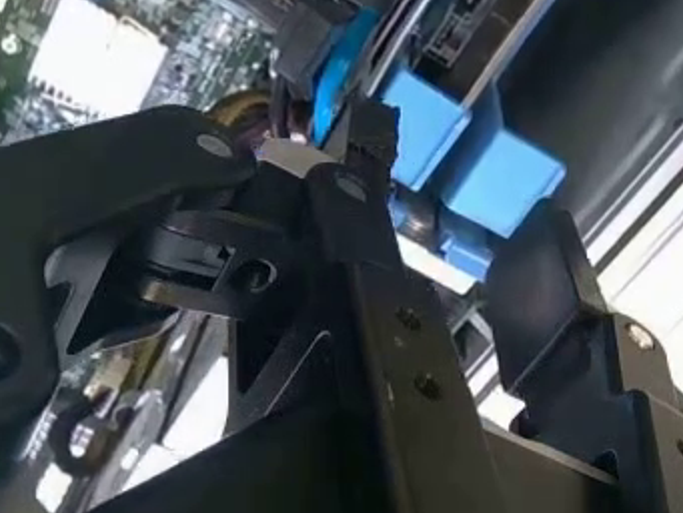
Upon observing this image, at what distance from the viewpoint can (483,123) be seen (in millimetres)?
206

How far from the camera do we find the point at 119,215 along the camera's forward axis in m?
0.090

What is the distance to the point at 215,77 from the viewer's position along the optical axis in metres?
0.339

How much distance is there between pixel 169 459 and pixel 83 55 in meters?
0.173

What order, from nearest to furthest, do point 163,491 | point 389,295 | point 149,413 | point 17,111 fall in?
point 163,491
point 389,295
point 149,413
point 17,111

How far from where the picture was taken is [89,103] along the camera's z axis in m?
0.347

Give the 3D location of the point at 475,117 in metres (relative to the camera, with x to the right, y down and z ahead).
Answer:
(0.037, -0.038, 0.212)

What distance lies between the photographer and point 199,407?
9.64 inches

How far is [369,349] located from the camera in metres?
0.083

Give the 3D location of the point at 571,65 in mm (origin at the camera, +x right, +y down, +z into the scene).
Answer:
(78, -64, 258)

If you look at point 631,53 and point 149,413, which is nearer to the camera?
point 631,53

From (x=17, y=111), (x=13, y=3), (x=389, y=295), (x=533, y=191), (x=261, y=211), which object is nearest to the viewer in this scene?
(x=389, y=295)

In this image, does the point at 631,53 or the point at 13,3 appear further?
the point at 13,3

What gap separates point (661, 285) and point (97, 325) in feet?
1.162

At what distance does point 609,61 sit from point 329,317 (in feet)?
0.622

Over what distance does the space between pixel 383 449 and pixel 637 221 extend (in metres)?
0.146

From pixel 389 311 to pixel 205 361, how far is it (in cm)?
16.7

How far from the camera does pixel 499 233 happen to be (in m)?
0.212

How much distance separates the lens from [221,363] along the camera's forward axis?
9.17 inches

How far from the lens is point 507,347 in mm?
137

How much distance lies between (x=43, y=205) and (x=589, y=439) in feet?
0.236

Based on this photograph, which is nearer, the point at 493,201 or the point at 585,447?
the point at 585,447

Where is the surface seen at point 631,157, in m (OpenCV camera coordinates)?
(0.079, -0.027, 0.208)
